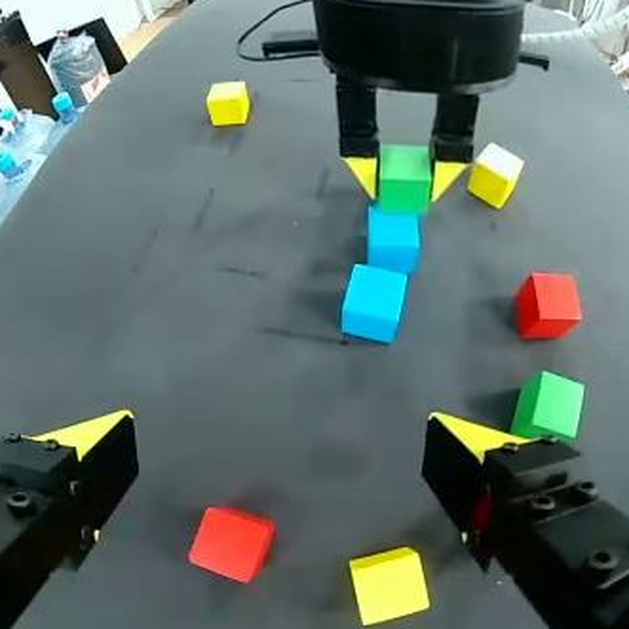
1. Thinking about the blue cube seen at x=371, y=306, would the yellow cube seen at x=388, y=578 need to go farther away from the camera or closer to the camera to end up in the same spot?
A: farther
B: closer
A
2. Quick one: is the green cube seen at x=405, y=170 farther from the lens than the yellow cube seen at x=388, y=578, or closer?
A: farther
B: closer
A
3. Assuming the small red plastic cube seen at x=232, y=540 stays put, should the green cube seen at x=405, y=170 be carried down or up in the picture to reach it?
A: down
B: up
A
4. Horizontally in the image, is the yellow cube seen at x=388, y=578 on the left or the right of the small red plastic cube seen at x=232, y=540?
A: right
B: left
A
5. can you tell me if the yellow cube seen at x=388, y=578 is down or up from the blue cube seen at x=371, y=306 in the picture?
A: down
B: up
A
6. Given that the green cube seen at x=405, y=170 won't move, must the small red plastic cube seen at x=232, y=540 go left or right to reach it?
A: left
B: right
B
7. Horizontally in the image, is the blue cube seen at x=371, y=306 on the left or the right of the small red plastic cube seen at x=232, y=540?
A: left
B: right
B
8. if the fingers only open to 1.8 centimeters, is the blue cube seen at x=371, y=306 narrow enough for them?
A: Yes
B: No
B
